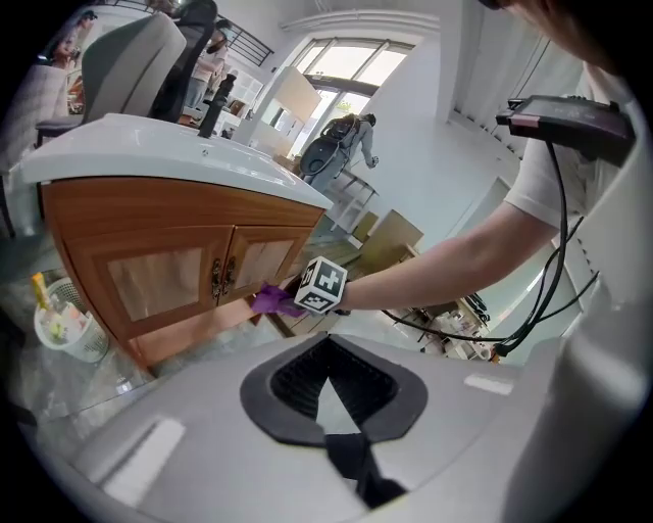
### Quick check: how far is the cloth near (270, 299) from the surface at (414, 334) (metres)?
2.248 m

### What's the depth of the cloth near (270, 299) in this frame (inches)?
15.1 in

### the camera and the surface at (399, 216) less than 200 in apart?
Yes

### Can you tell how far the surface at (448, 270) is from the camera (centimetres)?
20.2 cm

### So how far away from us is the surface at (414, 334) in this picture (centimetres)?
187.8 cm

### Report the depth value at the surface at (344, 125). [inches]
56.9 in

